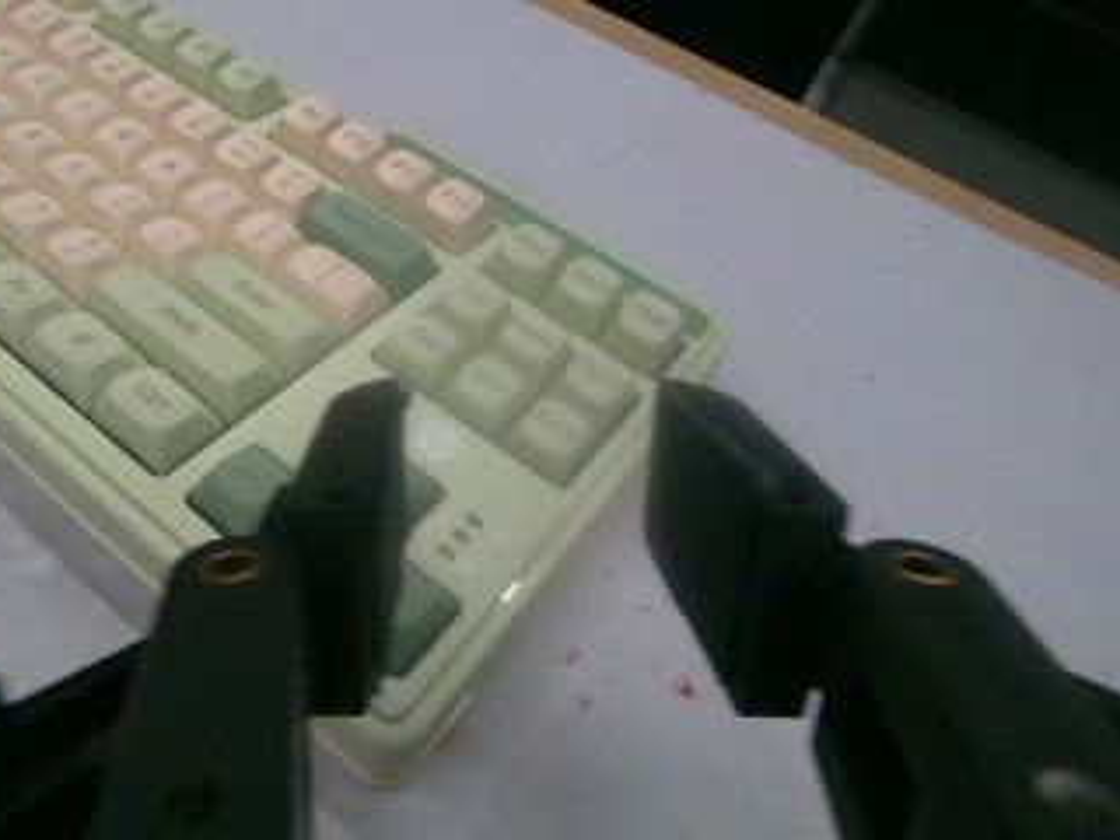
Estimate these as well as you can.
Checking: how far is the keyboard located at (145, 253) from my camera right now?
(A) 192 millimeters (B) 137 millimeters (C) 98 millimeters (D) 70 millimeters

(A)

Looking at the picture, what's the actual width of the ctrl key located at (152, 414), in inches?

0.9 inches

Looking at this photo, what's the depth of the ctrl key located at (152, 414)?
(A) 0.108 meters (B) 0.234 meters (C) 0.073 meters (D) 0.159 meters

(D)

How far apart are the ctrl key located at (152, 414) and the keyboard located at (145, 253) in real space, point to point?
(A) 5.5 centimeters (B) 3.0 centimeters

(A)

